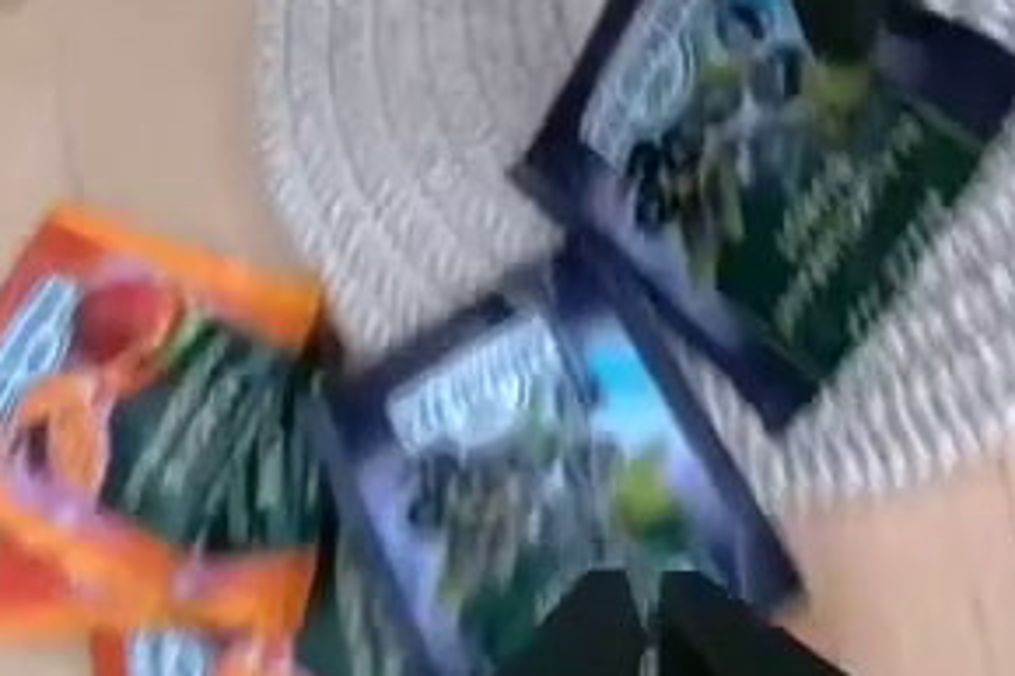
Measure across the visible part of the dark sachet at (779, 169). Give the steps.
True size ~ 7.2 cm
Endpoints: (587, 49), (919, 257)
Size in pixels = sqrt((919 - 587)**2 + (257 - 49)**2) = 392 px
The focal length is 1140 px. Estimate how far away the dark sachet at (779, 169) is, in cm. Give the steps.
Depth = focal length * true size / size in pixels = 1140 * 7.2 / 392 = 20.9 cm
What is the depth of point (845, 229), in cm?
19.0
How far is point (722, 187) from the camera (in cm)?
19.7
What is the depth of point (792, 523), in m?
0.20
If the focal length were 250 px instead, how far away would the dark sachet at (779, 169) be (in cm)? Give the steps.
Depth = focal length * true size / size in pixels = 250 * 7.2 / 392 = 4.6 cm
